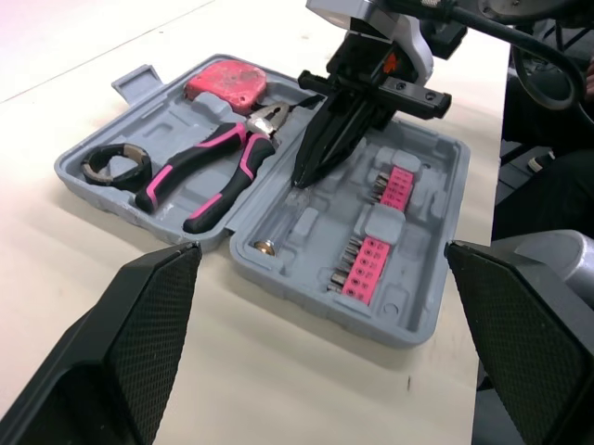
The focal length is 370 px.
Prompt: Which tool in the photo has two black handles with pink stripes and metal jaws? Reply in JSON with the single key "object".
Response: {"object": "pliers"}

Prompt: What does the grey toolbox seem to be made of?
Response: Hard moulded plastic

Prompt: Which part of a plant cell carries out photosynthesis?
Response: Photosynthesis takes place in the chloroplasts.

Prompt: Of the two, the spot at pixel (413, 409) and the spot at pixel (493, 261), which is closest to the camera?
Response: the spot at pixel (493, 261)

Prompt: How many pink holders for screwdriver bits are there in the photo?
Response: There are two pink bit holders.

